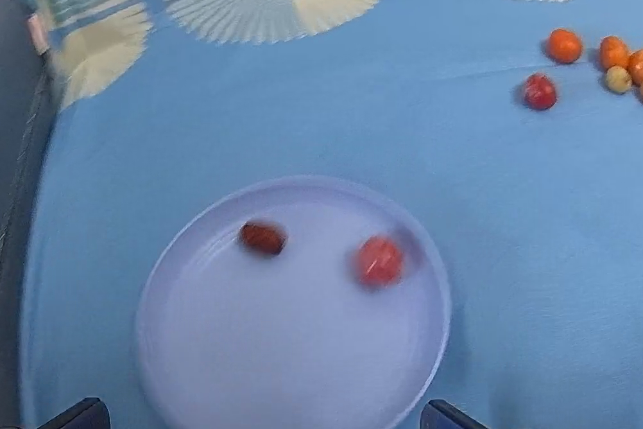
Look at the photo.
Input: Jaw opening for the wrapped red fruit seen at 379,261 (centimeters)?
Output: Just about 3.2 cm.
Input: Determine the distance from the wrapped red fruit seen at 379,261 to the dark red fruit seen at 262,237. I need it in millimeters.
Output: Approximately 83 mm.
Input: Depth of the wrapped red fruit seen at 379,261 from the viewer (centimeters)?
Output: Looks like 29.1 cm.
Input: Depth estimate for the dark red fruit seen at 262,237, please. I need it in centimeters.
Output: 32.6 cm from the camera.
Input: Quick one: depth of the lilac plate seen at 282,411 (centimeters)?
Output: Depth: 28.1 cm.
